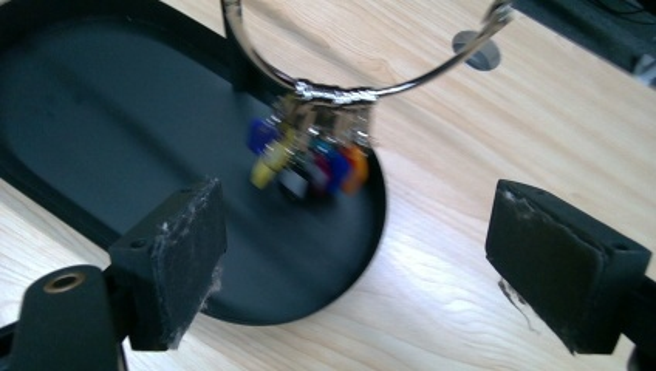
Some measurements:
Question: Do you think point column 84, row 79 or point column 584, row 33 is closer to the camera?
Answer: point column 84, row 79

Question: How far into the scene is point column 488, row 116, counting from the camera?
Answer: roughly 294 millimeters

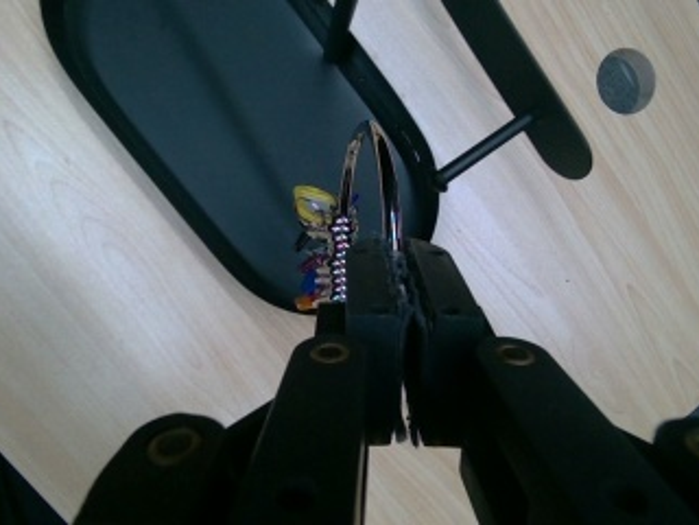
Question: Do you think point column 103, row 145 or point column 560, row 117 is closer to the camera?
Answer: point column 560, row 117

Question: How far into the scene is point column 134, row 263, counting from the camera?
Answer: roughly 319 millimeters

